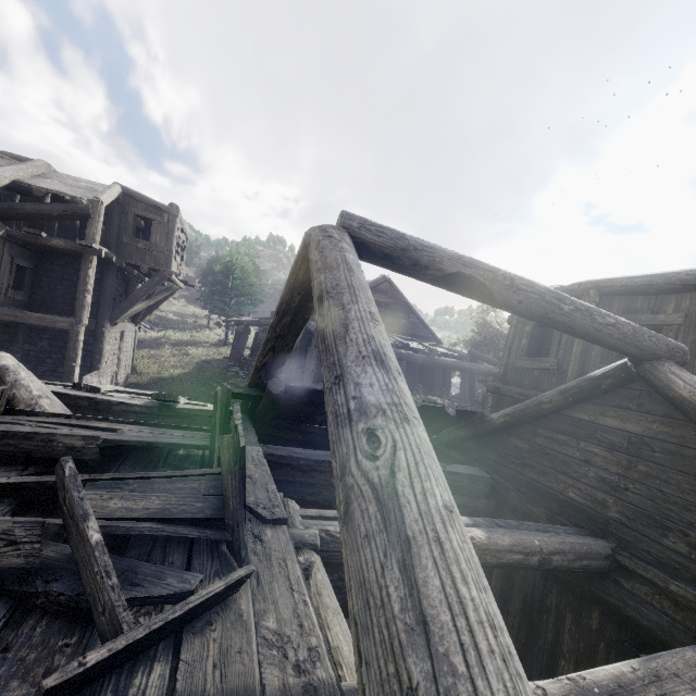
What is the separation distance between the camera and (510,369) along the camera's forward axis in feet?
33.3

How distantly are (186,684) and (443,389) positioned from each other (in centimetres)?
1733

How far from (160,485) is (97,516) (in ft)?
1.55

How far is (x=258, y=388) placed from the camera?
620 centimetres

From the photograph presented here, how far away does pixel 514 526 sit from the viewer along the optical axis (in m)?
4.55

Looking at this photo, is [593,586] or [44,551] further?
[593,586]

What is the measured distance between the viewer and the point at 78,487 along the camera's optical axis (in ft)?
6.46

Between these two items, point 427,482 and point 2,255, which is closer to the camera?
point 427,482

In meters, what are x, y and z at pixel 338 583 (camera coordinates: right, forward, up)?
(-0.23, 8.55, -5.78)

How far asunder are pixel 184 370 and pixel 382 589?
2395cm

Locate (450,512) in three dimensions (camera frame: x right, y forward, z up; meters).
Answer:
(0.34, 1.14, -0.54)

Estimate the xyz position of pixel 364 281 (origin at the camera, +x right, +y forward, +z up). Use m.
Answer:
(0.13, 2.62, 0.50)

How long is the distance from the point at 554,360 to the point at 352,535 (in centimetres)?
935

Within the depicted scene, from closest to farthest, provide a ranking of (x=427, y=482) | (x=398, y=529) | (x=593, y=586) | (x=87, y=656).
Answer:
(x=398, y=529), (x=427, y=482), (x=87, y=656), (x=593, y=586)

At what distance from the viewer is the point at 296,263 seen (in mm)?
3842

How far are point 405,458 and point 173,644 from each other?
1588 mm

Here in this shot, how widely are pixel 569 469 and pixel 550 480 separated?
0.38 meters

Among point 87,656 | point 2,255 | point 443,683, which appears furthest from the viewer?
point 2,255

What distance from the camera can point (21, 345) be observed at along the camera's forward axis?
44.5ft

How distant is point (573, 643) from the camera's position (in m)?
4.87

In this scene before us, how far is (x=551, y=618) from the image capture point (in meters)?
5.21

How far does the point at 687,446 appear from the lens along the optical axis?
4.18 metres

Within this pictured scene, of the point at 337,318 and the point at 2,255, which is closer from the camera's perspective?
the point at 337,318
